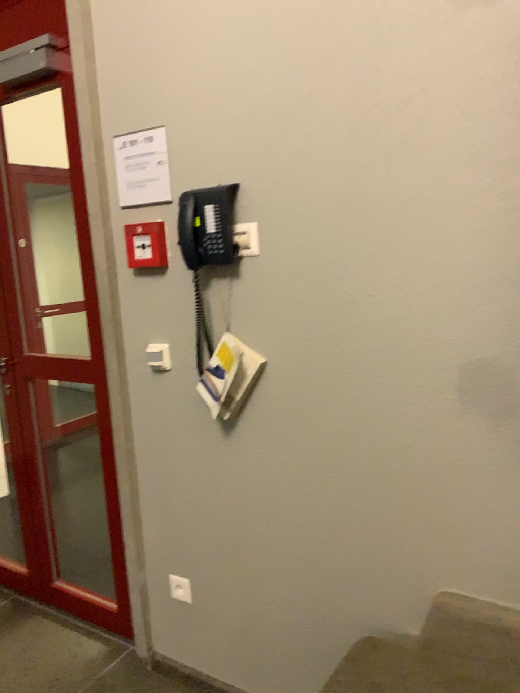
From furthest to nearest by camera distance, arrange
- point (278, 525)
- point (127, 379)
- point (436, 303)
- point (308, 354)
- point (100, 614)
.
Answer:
point (100, 614)
point (127, 379)
point (278, 525)
point (308, 354)
point (436, 303)

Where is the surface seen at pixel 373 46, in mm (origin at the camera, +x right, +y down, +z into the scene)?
(259, -660, 1291)

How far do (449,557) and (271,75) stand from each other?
1271 mm

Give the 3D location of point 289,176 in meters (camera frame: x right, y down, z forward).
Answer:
(0.08, -0.42, 1.47)

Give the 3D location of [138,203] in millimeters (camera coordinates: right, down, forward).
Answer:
(-369, -415, 1751)

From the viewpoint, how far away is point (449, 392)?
133 cm

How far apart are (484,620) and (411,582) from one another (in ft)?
0.63

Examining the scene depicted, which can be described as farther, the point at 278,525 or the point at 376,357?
the point at 278,525

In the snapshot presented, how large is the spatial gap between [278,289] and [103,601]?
5.14 feet

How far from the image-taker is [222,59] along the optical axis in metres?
1.52

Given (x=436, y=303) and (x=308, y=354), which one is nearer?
(x=436, y=303)

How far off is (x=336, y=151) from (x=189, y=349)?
28.2 inches

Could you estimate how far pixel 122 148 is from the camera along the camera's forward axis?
5.77 feet

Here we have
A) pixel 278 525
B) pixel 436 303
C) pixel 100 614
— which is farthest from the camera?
pixel 100 614

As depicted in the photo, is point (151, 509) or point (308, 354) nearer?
point (308, 354)

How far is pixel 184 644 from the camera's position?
197cm

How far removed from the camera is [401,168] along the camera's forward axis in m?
1.31

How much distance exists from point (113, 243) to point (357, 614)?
4.30 feet

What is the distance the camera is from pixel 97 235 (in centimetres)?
185

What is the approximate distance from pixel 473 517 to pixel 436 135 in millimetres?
875

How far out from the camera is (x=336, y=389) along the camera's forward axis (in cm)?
149

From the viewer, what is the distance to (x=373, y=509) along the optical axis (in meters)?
1.49

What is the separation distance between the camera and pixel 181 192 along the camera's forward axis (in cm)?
165
